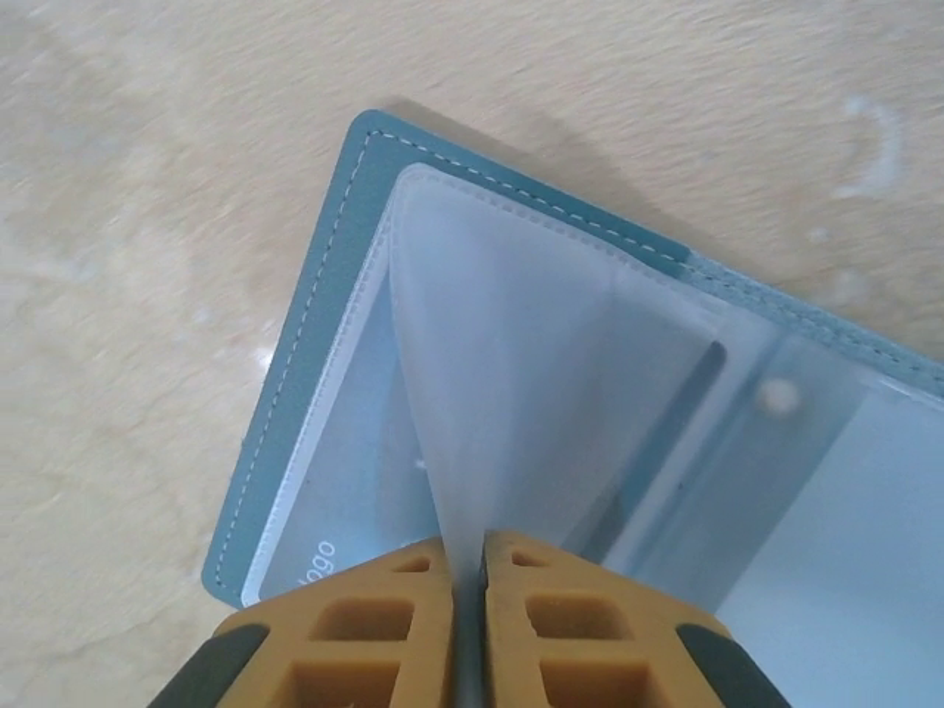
how far to strafe and how far to raise or lower to aim at the wallet seen at <503, 357>
Answer in a sentence.
The end effector points straight at the wallet seen at <503, 357> after shifting 0.005 metres to the right and 0.029 metres up.
If we only count the gripper's forward direction, how far is the wallet seen at <503, 357> from the fingertips? Answer in a sentence.
Only counting the approach direction, the wallet seen at <503, 357> is forward of the fingertip plane by 0.015 metres.
